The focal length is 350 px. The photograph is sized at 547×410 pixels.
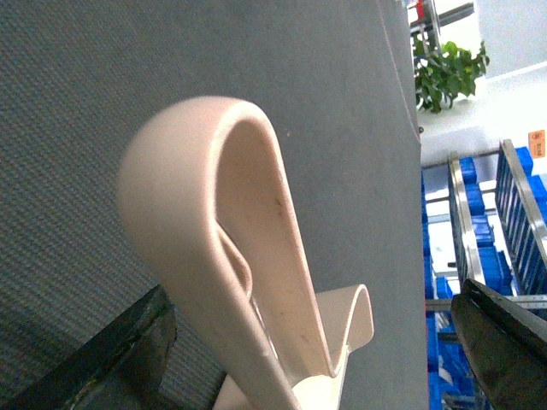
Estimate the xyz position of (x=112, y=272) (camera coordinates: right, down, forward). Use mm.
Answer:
(-63, 22, 126)

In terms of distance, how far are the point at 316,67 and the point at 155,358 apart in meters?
0.35

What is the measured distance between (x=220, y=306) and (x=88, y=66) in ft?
0.38

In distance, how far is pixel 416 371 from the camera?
606 mm

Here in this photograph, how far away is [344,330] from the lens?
15.8 centimetres

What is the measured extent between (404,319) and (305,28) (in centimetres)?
47.3

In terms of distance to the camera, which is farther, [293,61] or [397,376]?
[397,376]

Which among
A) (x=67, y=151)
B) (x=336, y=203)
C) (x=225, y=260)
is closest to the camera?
(x=225, y=260)

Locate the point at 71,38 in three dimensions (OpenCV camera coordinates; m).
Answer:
(-0.077, -0.065, 0.126)

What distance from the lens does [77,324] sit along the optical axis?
113 mm

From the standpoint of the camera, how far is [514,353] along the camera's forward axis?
0.255ft

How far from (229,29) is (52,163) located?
6.24 inches

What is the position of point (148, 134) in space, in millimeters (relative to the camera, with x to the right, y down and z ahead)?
(-25, -14, 63)

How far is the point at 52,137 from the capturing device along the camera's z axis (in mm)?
115

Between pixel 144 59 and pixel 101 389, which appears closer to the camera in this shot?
pixel 101 389

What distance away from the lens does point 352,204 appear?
41.6cm

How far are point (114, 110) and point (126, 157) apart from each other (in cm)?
8.7

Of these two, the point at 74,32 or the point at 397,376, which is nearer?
the point at 74,32

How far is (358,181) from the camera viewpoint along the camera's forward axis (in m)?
0.46

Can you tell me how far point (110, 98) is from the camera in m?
0.14

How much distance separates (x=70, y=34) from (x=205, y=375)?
0.15m

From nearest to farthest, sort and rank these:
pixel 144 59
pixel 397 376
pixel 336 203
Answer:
pixel 144 59 → pixel 336 203 → pixel 397 376

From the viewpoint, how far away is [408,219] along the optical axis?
2.526ft
